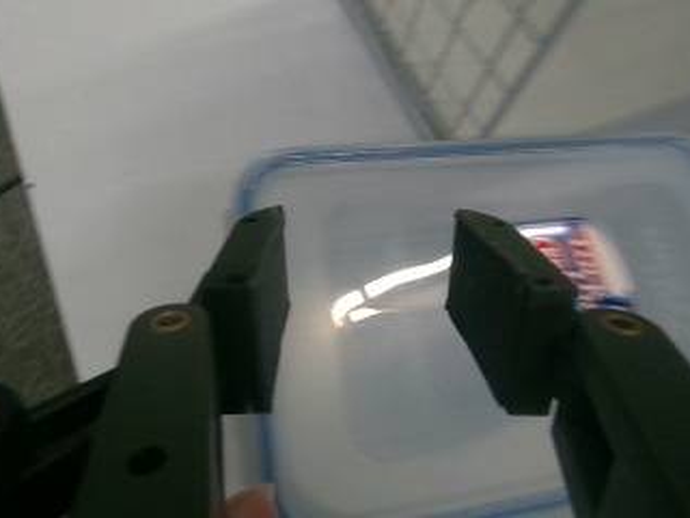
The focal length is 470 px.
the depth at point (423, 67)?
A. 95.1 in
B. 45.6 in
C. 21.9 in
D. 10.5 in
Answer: D
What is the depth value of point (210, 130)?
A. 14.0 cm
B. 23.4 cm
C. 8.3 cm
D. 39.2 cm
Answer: B
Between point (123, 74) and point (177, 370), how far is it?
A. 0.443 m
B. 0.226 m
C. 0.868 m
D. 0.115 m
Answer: B
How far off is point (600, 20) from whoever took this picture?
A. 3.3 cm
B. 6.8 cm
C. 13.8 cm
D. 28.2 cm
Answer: D
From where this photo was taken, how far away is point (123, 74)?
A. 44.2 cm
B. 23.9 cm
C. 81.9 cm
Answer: B
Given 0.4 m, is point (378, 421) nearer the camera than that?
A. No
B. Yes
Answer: B
